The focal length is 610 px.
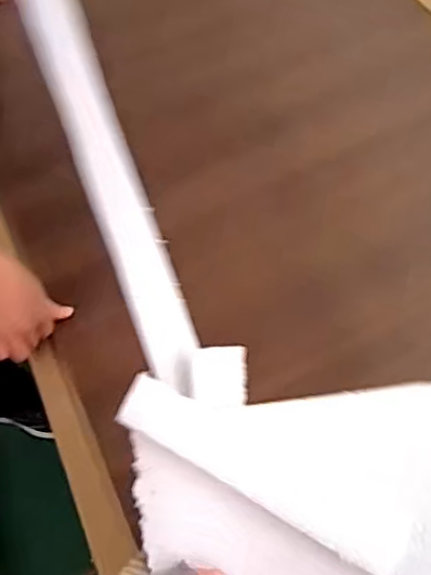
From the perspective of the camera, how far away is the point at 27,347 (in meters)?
0.746

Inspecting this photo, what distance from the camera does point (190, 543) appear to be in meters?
0.483

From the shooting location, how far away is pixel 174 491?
486mm

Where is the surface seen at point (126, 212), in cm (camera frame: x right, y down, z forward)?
(-8.0, -6.7, 55.1)

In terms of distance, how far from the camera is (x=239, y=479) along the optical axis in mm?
489

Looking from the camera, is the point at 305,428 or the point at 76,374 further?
the point at 76,374

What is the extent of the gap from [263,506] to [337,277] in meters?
0.347

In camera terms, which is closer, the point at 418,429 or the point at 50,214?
the point at 418,429

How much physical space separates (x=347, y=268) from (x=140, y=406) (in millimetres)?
372

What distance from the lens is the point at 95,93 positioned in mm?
599

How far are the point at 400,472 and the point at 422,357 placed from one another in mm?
241

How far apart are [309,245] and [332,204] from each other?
0.212ft

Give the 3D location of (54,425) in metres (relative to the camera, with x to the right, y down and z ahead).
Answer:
(-0.193, 0.166, 0.749)

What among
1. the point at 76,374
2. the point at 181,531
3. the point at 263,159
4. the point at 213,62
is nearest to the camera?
the point at 181,531

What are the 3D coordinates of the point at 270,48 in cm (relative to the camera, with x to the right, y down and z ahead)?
(9.5, -41.5, 103.9)

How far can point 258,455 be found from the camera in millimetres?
492

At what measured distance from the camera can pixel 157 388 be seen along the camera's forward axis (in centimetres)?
48.4

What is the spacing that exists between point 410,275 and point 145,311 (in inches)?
14.24

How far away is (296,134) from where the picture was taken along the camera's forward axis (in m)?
0.877

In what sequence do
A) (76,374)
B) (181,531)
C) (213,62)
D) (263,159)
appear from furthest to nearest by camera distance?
(213,62), (263,159), (76,374), (181,531)

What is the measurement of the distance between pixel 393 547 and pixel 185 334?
0.796 ft

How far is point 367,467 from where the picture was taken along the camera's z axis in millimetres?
483

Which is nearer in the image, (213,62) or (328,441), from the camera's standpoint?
(328,441)
